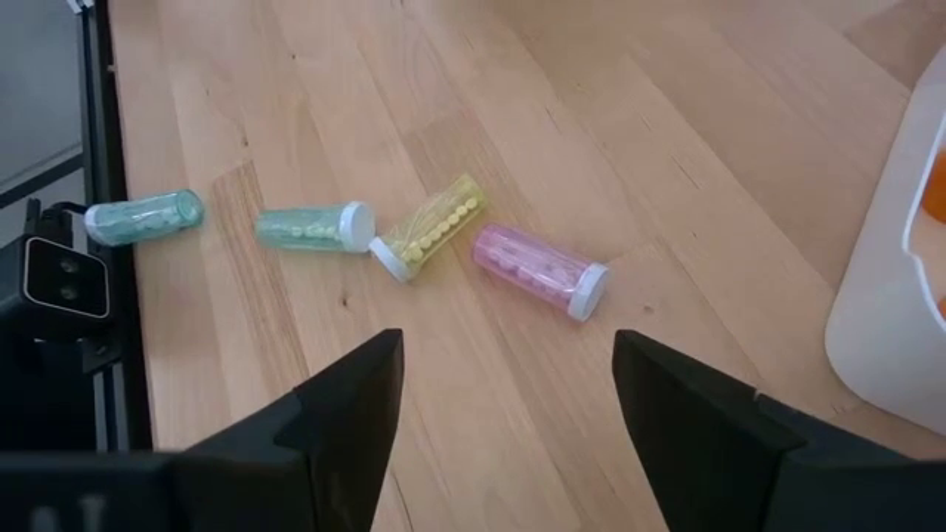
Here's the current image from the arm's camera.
<question>With respect to the pale teal bottle near (333, 228), does a leftward slide of the gripper in the camera image move it away from it or toward it?</question>
<answer>Toward it.</answer>
<question>Suppose the pale teal bottle near (333, 228) were carried across to the other side of the gripper. Would the gripper then be to the left of it, as the camera sees it?</question>
<answer>Yes.</answer>
<question>If the small pink-purple medicine bottle near (559, 275) were mistakenly moved to exactly where the yellow bottle near (416, 238) is, would it shift to the right or left?</question>
<answer>Left.</answer>
<question>To make the yellow bottle near (416, 238)'s bounding box enclose the small pink-purple medicine bottle near (559, 275) as well, do you extend it on the right or left side?</question>
<answer>Right.</answer>
